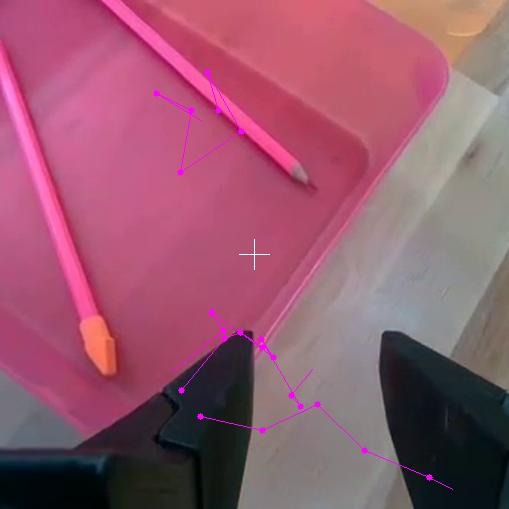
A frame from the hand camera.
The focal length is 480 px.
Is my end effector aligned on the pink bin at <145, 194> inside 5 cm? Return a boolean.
false

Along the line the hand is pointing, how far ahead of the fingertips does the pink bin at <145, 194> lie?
13.1 cm forward.

